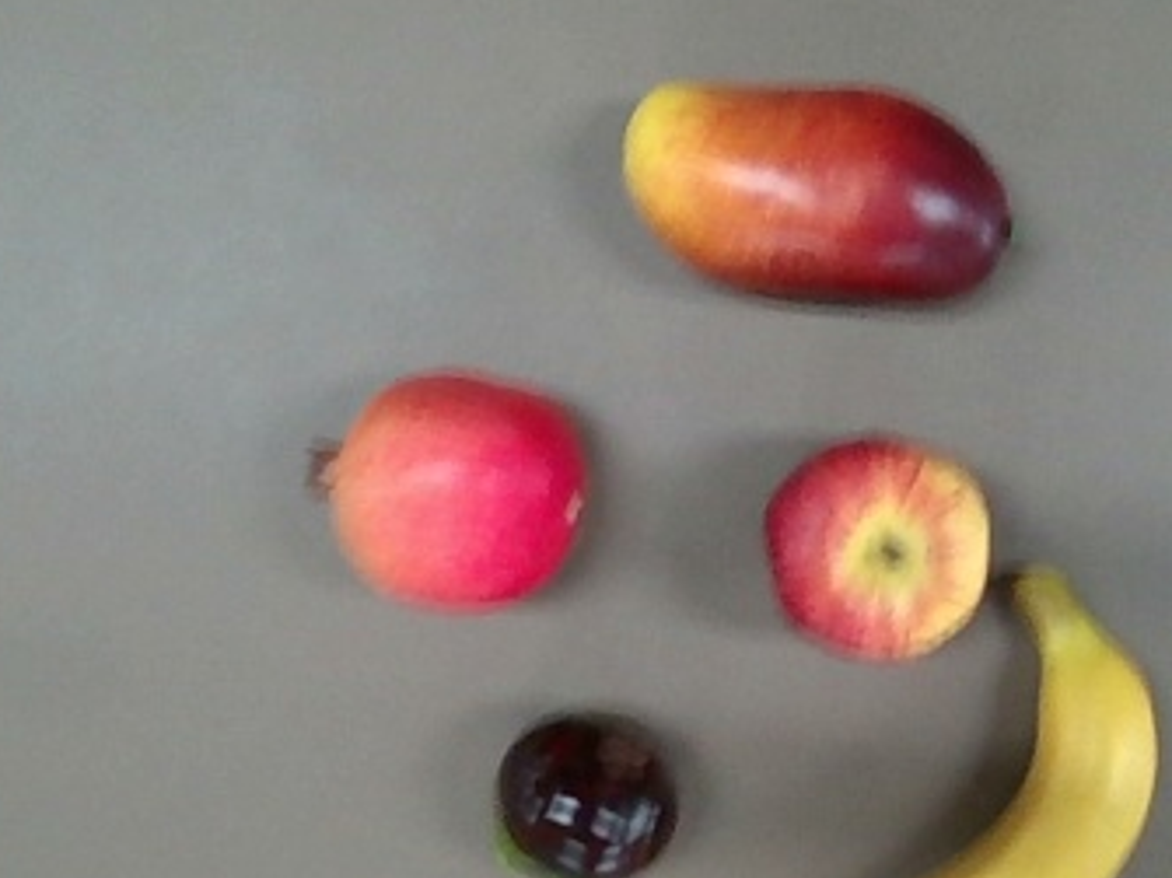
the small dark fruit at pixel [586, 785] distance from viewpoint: 43 centimeters
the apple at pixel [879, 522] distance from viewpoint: 41 centimeters
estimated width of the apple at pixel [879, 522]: 7 centimeters
